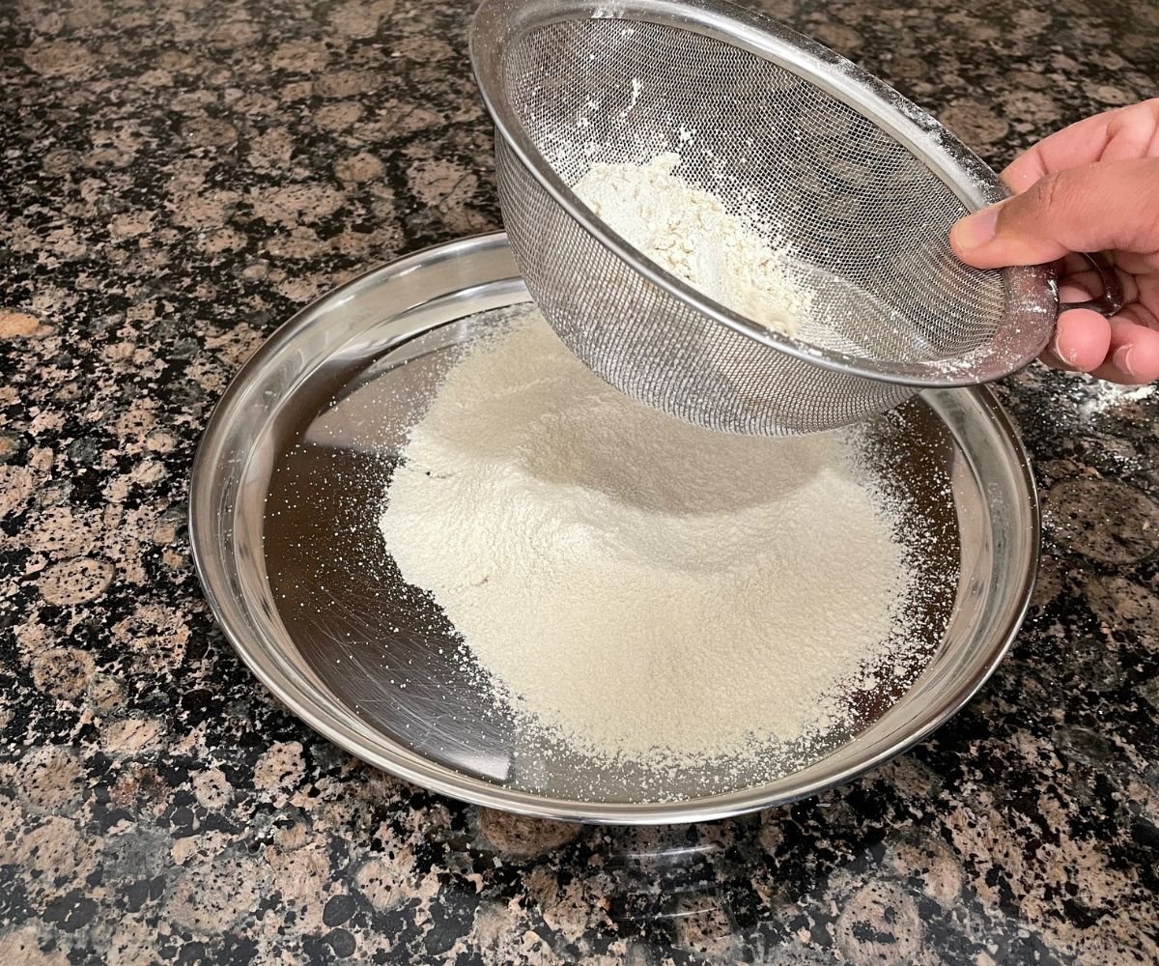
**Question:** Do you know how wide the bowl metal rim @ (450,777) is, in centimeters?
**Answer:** 28.5 cm

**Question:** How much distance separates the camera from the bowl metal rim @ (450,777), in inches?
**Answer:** 20.7 in

